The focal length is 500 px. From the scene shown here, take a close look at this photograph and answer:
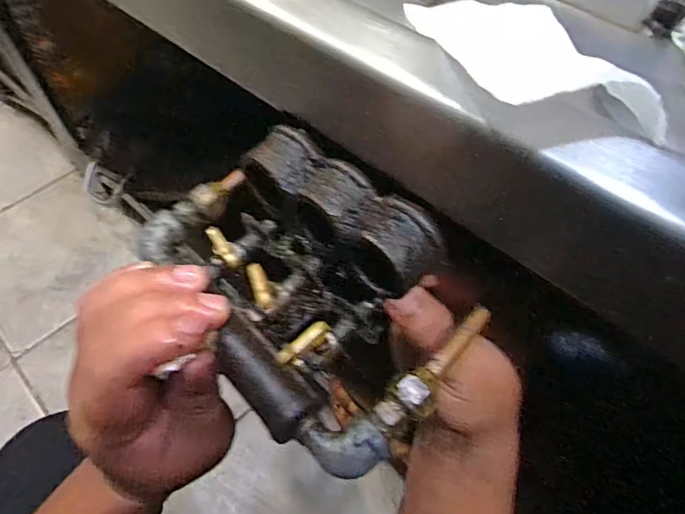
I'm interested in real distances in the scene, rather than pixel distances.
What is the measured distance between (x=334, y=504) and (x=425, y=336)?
0.666 m

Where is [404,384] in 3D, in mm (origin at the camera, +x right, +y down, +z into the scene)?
(26, 54, 211)

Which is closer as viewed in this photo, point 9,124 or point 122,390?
point 122,390

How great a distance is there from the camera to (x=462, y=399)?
248 mm

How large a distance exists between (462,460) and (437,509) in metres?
0.049

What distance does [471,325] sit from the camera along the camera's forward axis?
8.96 inches

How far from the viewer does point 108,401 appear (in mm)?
200

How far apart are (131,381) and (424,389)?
0.120 m

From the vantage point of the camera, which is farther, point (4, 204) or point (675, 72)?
point (4, 204)

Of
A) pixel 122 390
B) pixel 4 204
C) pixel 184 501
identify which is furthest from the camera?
pixel 4 204

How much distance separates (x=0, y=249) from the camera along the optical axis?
1158 mm

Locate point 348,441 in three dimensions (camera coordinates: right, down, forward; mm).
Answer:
(2, 75, 203)

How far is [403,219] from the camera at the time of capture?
205 millimetres

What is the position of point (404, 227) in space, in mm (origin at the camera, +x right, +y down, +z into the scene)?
(25, -12, 204)

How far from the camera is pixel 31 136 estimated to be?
1.380m

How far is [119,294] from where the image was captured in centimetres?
22.3

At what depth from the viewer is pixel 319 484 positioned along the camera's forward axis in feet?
2.661

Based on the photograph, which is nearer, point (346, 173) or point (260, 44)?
point (346, 173)

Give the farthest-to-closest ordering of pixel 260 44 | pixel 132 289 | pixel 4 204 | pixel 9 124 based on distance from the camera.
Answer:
pixel 9 124 → pixel 4 204 → pixel 260 44 → pixel 132 289

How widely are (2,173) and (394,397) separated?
1.461 meters

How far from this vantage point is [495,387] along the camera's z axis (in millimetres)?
250

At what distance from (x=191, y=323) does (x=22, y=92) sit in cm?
147.0

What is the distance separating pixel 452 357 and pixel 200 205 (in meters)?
0.156
